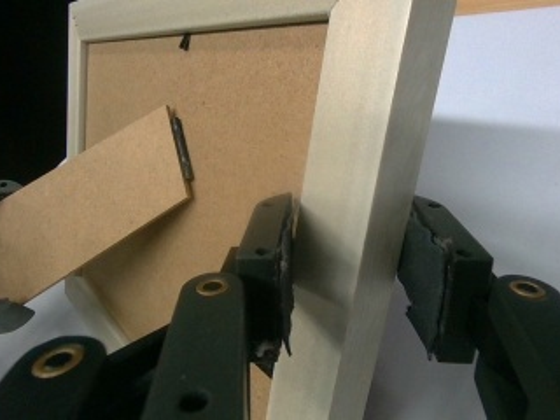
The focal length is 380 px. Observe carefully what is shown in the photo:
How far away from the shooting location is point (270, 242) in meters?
0.078

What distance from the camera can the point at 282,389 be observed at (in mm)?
109

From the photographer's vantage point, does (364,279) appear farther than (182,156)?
No

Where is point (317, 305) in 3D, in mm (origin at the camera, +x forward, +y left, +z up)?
(95, -10, -24)

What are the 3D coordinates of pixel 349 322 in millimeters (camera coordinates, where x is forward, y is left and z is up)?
(89, -17, -27)

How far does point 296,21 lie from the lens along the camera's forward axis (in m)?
0.102

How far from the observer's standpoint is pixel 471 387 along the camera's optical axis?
0.138 metres

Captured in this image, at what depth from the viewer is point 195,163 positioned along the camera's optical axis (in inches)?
6.57

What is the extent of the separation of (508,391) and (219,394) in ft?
0.159

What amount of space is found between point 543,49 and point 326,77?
195 mm

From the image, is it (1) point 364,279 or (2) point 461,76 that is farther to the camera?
(2) point 461,76

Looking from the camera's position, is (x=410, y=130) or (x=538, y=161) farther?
(x=538, y=161)

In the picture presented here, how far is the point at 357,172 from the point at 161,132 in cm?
11.3

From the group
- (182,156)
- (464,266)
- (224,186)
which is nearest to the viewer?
(464,266)

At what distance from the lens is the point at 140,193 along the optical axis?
0.176 m

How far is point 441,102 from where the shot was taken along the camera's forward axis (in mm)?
225

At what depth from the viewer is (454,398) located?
0.139m

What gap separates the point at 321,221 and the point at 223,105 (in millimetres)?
71

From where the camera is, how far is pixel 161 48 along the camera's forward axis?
17.7cm

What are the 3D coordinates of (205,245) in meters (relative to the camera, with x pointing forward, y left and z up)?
(0.166, 0.032, -0.015)

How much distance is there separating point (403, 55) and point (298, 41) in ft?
0.118

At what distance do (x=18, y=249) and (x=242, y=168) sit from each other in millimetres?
134

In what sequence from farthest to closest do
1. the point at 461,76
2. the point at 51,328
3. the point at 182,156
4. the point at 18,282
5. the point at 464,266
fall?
1. the point at 51,328
2. the point at 461,76
3. the point at 18,282
4. the point at 182,156
5. the point at 464,266
